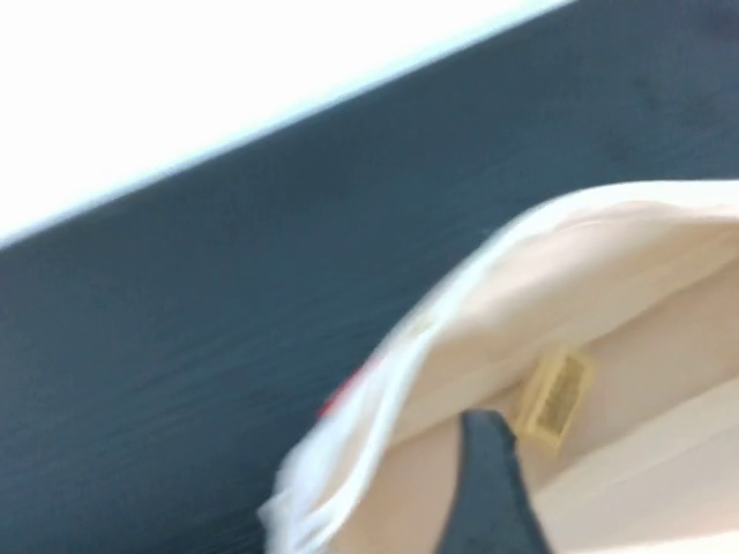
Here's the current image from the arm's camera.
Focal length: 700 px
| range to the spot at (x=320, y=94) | 37.4 centimetres |
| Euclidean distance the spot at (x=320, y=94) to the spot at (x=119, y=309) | 15.3 centimetres |
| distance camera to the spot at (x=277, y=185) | 35.2 centimetres |
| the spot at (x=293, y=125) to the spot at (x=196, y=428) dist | 16.3 centimetres |
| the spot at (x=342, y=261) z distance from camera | 32.8 centimetres |
